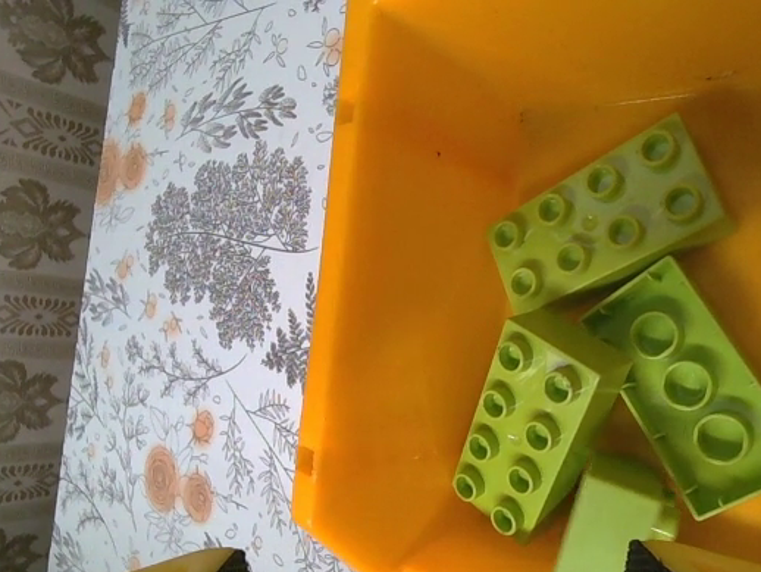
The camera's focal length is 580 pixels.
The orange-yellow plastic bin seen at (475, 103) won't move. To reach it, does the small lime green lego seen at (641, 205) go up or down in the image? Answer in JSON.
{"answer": "up"}
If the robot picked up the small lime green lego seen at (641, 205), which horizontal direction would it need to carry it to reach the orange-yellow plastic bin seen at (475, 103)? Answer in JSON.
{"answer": "left"}
